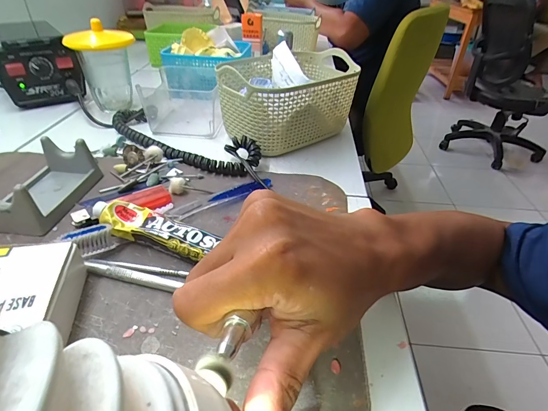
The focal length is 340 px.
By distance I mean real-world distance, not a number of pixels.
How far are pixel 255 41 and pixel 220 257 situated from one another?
61.7 cm

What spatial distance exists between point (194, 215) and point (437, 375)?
101.1cm

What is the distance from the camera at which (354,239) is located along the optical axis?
0.186 meters

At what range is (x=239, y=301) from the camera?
14.1 centimetres

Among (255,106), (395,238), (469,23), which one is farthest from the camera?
(469,23)

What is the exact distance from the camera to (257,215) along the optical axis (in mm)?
154

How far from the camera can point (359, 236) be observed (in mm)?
192

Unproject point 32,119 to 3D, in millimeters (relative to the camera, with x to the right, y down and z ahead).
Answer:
(-353, -126, 497)

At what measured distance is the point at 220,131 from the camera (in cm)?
43.9

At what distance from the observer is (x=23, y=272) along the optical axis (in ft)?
0.657

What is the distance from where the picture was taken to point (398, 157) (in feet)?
5.314

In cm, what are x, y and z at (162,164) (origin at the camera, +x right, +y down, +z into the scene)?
(-11.8, -4.4, 36.1)

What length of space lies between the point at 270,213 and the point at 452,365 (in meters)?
1.116

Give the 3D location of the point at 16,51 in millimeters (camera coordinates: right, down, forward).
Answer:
(-337, -202, 445)

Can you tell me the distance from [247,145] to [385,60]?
84.3 cm

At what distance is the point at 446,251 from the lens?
0.892 feet

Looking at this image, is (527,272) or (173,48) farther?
(173,48)

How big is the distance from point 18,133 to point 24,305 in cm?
41.9

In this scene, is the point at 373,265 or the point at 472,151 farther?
the point at 472,151

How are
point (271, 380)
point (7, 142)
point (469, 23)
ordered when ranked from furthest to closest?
point (469, 23), point (7, 142), point (271, 380)

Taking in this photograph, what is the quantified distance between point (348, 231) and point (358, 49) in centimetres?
103.8

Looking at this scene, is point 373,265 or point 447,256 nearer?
point 373,265

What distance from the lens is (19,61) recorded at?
0.452 metres
